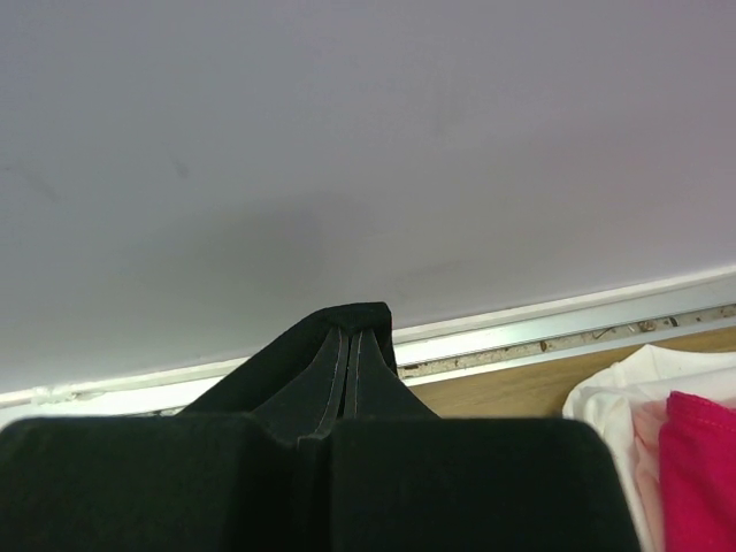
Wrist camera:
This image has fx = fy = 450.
distance camera the crimson red shirt at pixel [702, 472]
I need it in mm. Answer in a sentence. Answer: It's roughly 186 millimeters from the lens.
distance camera the point at [133, 23]
I need it in mm. Answer in a sentence. Answer: It's roughly 103 millimeters from the lens.
distance camera the point at [304, 171]
I need it in mm. Answer in a sentence. Answer: It's roughly 157 millimeters from the lens.
distance camera the point at [635, 123]
I need it in mm. Answer in a sentence. Answer: It's roughly 163 millimeters from the lens.
